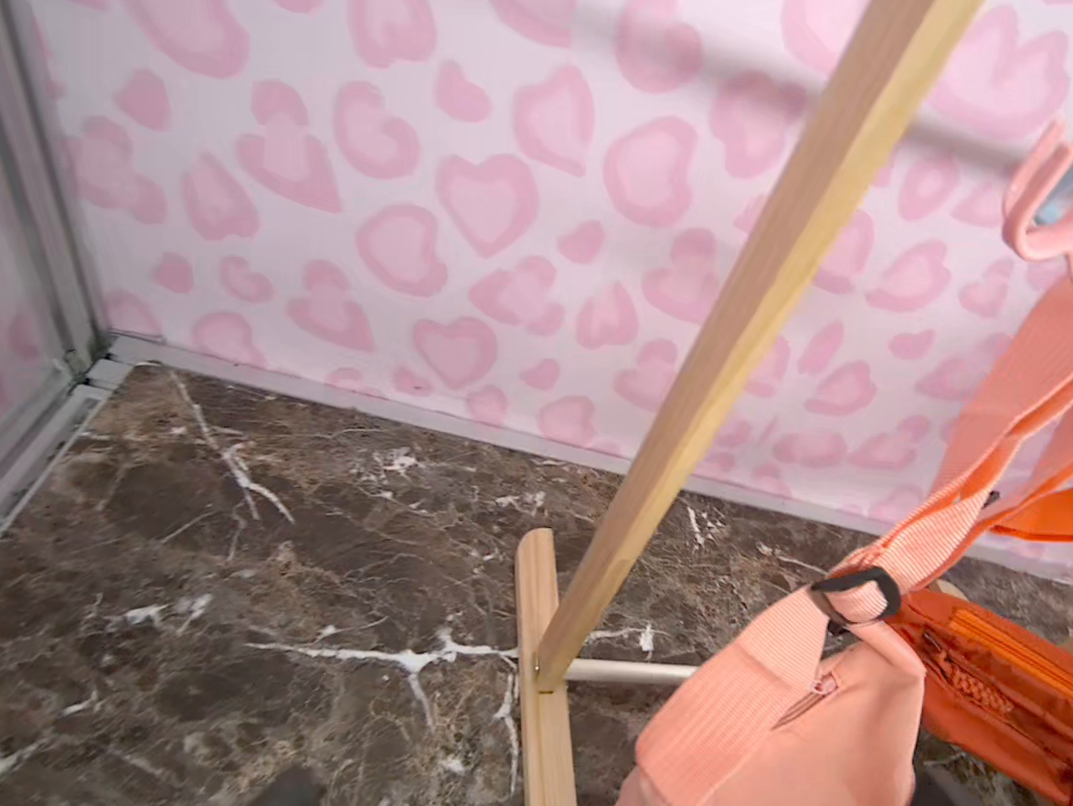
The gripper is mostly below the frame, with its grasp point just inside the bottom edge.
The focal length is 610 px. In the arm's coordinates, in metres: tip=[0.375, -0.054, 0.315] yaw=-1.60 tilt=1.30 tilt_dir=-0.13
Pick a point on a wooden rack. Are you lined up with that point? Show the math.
Wooden rack: pixel (750, 285)
Going straight down, the gripper lands: below the picture
Gap right in the picture ≈ 0.046 m
Gap up in the picture ≈ 0.151 m
Picture right, in the arm's axes = (cos(yaw), sin(yaw)) = (cos(-1.60), sin(-1.60)) = (-0.029, -1.000)
Picture up, in the arm's axes = (-sin(yaw), cos(yaw)) = (1.000, -0.029)
Move = gap right · picture right + gap up · picture up = 0.046 · (-0.029, -1.000) + 0.151 · (1.000, -0.029) = (0.150, -0.050) m
New position = tip + move = (0.375, -0.054) + (0.150, -0.050) = (0.525, -0.104) m
Distance to move = √(0.150² + (-0.050)²) = 0.158 m
Lined up (within 0.02 m)? 0.158 ≥ 0.02, so no
